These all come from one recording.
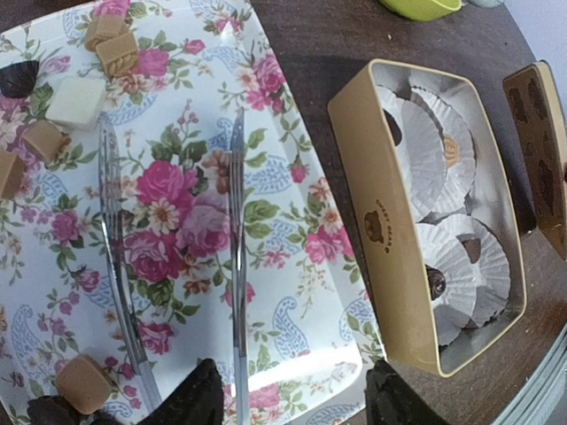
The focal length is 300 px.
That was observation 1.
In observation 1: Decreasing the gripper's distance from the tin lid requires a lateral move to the right.
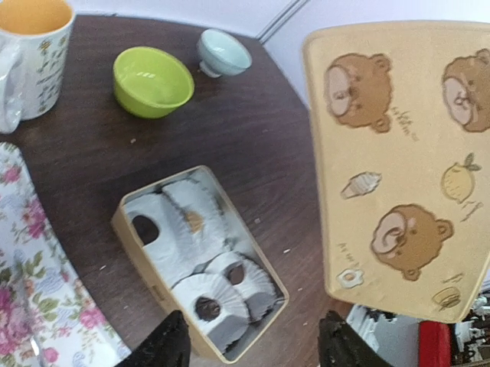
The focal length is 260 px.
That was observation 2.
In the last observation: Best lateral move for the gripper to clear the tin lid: left.
